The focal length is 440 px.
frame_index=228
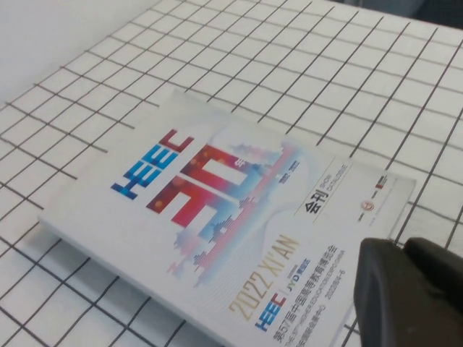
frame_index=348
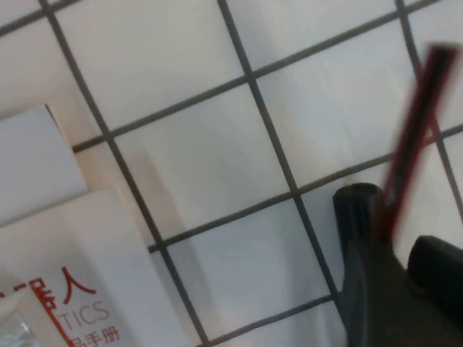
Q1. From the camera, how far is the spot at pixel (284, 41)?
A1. 13.2 centimetres

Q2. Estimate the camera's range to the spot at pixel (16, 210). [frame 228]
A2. 46.8 centimetres

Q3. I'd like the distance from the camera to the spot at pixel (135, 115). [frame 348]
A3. 13.7 centimetres

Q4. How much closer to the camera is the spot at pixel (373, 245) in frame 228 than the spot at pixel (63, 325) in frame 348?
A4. 3.2 centimetres

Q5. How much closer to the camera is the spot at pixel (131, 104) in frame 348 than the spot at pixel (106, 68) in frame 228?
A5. 50.0 centimetres

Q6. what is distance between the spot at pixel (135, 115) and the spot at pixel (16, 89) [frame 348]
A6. 3.6 centimetres

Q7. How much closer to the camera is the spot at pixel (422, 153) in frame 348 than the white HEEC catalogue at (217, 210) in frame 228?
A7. 26.5 centimetres

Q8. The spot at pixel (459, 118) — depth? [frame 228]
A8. 50.0 centimetres

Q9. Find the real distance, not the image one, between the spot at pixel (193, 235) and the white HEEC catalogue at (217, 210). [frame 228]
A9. 3.4 centimetres

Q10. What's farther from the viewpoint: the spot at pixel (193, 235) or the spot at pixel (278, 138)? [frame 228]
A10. the spot at pixel (278, 138)

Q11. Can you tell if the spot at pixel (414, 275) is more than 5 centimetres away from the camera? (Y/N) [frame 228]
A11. Y

